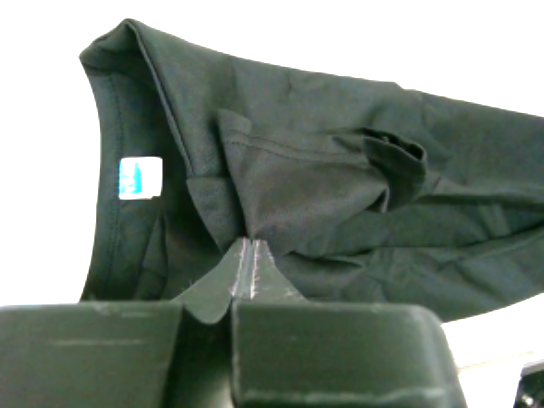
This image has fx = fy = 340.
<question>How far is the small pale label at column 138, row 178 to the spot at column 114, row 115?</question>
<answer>1.5 inches.</answer>
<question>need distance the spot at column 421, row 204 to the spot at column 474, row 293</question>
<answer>4.6 inches.</answer>
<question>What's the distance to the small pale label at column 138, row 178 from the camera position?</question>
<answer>8.1 inches.</answer>
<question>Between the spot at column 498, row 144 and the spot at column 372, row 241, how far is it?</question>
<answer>7.0 inches.</answer>
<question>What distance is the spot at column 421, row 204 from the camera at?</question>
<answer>12.5 inches.</answer>
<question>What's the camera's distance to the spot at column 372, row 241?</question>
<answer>11.7 inches.</answer>
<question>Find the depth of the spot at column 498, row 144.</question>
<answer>13.7 inches.</answer>
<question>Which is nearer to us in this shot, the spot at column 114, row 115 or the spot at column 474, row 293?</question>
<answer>The spot at column 114, row 115.</answer>
